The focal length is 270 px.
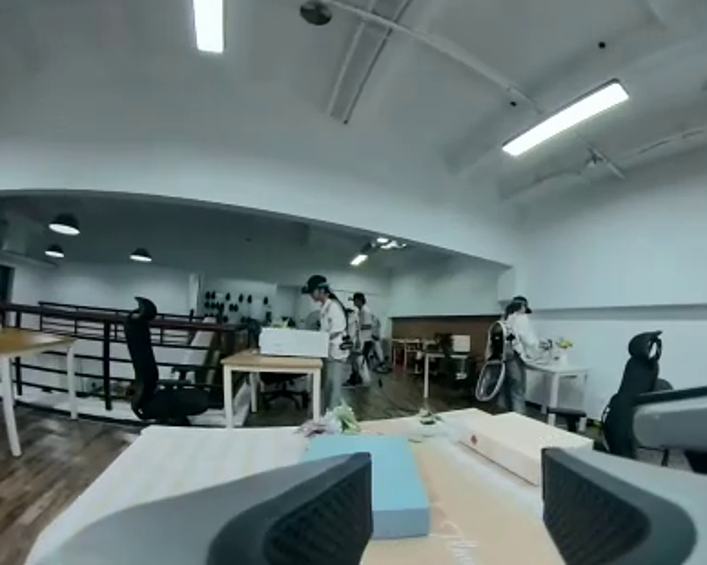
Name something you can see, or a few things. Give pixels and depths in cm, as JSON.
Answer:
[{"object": "blue block", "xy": [390, 483], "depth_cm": 41.8}]

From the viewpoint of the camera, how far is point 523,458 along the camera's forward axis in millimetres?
453

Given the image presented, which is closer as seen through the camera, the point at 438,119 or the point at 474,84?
the point at 474,84

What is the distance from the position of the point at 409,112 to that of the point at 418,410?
357.1cm

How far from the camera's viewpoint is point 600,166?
2.132 metres

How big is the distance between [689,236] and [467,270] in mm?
3592

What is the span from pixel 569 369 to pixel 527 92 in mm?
2835

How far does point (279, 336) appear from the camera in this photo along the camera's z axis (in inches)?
102.33

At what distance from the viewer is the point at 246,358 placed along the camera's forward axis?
2443 mm

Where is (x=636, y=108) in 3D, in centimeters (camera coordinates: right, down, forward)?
(227.7, -170.3, 139.4)

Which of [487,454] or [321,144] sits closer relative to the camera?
[487,454]

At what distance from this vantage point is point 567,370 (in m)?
2.061

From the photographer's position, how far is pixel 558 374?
2056mm

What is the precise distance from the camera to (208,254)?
6.042 meters

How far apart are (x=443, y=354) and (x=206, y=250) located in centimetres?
525.0

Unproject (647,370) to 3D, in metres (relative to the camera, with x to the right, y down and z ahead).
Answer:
(1.244, 0.370, 0.703)

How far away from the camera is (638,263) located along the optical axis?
1777 millimetres

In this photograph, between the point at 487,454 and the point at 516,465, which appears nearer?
the point at 516,465
